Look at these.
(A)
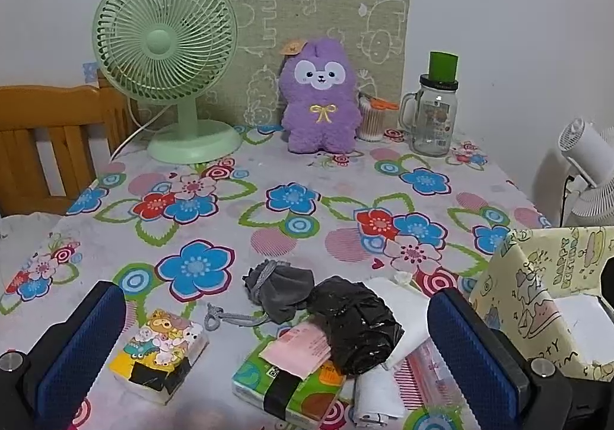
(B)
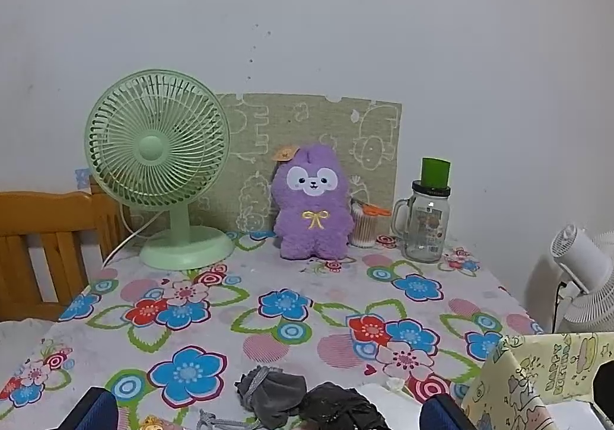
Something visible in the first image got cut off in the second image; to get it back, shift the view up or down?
Down

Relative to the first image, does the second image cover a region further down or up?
Up

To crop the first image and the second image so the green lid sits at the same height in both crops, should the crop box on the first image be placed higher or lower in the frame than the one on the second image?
Higher

